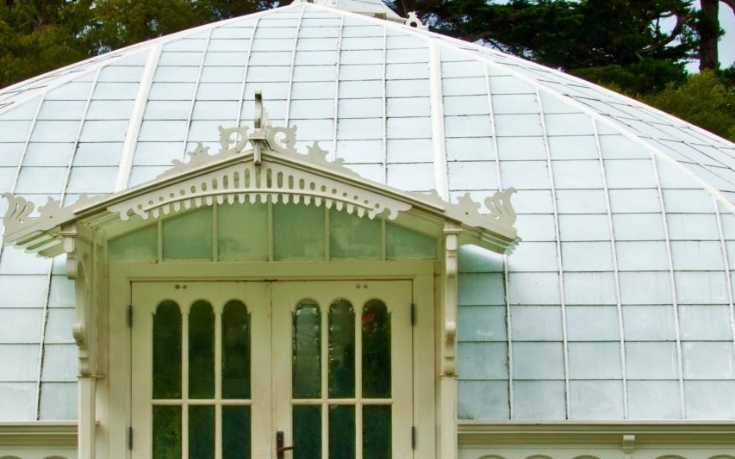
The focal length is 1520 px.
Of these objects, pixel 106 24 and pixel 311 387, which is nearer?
pixel 311 387

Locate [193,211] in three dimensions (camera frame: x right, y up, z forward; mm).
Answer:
(-1313, 136, 11416)

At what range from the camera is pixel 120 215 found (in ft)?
35.1

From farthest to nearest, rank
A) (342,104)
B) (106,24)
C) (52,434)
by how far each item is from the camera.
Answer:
(106,24) → (342,104) → (52,434)

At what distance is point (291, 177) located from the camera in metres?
10.7

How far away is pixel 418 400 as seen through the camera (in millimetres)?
11438

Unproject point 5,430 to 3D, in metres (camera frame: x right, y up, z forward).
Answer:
(-2.72, -1.51, 11.27)

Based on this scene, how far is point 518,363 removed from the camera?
11.8 meters

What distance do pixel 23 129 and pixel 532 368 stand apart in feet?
17.0

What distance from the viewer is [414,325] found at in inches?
452

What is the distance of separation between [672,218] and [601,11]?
2206 cm

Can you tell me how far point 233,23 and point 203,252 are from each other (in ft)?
15.5

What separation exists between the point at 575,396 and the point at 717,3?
30054mm

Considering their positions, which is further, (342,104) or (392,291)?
(342,104)

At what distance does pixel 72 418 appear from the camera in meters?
11.4

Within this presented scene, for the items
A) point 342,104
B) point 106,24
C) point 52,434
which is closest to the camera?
point 52,434

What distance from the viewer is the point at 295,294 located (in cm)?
1146

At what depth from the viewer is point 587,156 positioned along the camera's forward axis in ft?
43.7

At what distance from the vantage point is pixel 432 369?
37.6 ft

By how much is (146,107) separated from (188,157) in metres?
3.14

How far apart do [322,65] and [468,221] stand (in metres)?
4.11

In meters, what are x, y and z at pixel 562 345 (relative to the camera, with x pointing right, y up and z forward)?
(1.51, -0.91, 11.88)

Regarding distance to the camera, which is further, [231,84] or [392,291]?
[231,84]
